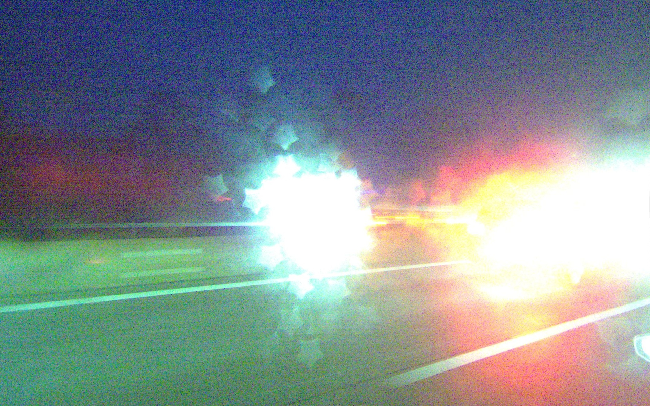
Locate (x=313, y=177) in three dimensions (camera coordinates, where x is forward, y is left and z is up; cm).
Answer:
(2345, 96, 193)

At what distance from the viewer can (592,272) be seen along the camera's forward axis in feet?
22.1

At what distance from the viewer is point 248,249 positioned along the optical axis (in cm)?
713

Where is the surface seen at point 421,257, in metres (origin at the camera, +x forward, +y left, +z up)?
(5.84, -1.65, -0.87)

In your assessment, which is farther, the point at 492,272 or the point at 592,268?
the point at 592,268

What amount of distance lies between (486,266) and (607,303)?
2.09 meters

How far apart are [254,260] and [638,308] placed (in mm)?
6598

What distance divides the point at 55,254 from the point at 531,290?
26.6 ft

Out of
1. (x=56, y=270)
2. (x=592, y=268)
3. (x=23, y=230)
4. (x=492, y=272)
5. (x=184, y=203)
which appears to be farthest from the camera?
(x=184, y=203)

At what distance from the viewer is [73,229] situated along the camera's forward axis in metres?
7.95

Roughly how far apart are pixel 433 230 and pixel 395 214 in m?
20.7

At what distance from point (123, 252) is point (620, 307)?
27.1 feet

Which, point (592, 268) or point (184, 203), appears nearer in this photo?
point (592, 268)

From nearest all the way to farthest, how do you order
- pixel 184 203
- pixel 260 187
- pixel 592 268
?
pixel 592 268 < pixel 184 203 < pixel 260 187

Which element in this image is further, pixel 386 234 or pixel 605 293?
pixel 386 234

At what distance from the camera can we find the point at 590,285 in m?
6.51

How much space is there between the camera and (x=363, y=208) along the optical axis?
24.4 m

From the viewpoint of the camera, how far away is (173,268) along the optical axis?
20.8ft

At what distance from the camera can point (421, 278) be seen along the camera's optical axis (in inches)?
265

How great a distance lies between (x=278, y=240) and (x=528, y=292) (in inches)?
196

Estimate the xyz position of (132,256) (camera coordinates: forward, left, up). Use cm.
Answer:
(610, 357, -91)

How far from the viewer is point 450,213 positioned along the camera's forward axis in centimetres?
552

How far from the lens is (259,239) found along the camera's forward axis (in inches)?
287
